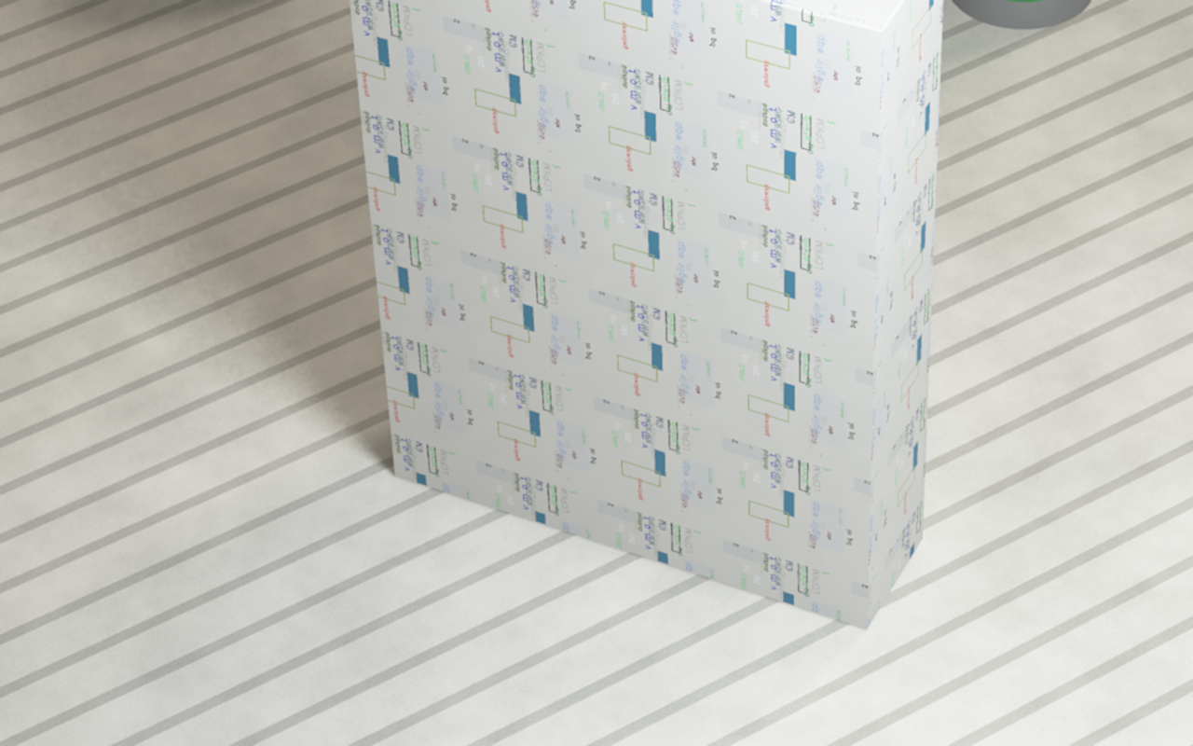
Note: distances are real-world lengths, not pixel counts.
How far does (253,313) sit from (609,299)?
0.243m

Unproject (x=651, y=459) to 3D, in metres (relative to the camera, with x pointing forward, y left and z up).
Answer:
(1.331, -0.020, -0.032)

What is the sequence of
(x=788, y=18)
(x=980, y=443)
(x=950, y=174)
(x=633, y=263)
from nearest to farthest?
1. (x=788, y=18)
2. (x=633, y=263)
3. (x=980, y=443)
4. (x=950, y=174)

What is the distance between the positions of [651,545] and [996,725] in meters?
0.152

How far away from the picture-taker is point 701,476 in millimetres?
1324

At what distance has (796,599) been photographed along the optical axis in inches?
52.82

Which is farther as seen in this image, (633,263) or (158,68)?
(158,68)

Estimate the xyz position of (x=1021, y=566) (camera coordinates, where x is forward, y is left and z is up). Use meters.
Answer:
(1.357, -0.160, -0.073)

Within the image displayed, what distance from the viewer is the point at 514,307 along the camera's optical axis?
131.3cm

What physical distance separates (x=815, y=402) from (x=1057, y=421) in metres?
0.178

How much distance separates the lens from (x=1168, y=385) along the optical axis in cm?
143.1

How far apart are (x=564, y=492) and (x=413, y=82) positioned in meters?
0.185

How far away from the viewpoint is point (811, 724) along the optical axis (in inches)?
51.19

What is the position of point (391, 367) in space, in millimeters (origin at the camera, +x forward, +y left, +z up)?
(1366, 78, 2)

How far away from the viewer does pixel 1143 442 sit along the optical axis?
1406 mm

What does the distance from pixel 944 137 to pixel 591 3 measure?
384 mm

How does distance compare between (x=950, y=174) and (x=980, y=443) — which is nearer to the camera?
(x=980, y=443)

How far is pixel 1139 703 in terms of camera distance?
4.273 ft

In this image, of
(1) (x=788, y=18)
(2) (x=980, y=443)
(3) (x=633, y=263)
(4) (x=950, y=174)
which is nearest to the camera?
(1) (x=788, y=18)

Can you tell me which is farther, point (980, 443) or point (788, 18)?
point (980, 443)

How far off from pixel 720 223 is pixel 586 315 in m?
0.081

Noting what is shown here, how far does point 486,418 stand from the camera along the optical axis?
135.9 centimetres

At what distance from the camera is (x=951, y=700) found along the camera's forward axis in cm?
130.7
